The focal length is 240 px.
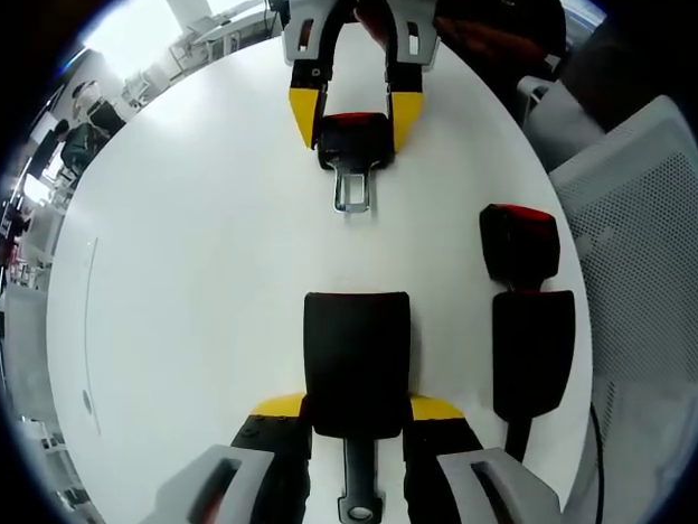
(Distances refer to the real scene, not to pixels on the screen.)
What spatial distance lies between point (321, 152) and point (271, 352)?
0.446 ft

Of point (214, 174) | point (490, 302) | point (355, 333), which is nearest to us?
point (355, 333)

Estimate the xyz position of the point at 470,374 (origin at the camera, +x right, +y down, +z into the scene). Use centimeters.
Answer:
(7.3, 6.6, 11.7)

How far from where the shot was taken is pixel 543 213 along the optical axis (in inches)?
4.39

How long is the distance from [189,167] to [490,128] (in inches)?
11.72

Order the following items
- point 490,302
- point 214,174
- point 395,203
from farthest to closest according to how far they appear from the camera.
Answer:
1. point 214,174
2. point 395,203
3. point 490,302

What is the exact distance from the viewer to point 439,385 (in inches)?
4.62

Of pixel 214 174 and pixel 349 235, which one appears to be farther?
pixel 214 174

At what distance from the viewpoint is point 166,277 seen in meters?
0.157

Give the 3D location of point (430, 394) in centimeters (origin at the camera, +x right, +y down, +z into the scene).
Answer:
(4.7, 7.7, 11.6)

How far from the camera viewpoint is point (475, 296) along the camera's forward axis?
130mm

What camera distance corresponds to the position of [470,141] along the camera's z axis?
164 mm

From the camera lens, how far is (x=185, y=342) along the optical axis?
0.459 ft

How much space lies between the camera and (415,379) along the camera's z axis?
0.120 meters

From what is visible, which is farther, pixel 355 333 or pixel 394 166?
pixel 394 166

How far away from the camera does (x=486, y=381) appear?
114 millimetres

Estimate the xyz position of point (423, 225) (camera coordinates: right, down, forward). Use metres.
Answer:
(0.048, -0.024, 0.146)

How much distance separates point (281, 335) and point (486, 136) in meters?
0.231

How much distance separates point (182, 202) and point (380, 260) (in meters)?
0.187

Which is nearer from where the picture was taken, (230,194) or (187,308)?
(187,308)

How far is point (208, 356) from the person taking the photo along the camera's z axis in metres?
0.135

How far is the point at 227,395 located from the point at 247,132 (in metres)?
0.226

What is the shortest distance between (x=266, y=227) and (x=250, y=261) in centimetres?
2.6
